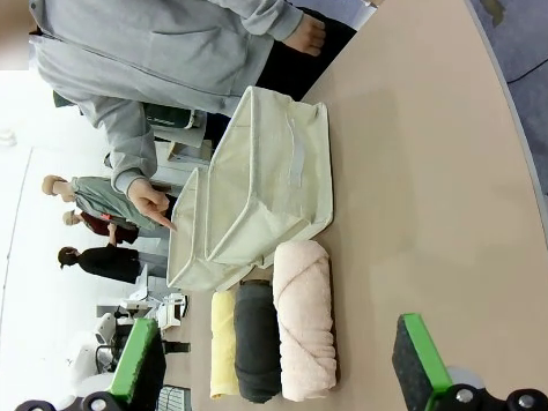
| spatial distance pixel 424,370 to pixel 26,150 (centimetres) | 619.3 |
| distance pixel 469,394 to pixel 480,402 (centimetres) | 0.4 |
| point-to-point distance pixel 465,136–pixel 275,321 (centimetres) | 41.9 |
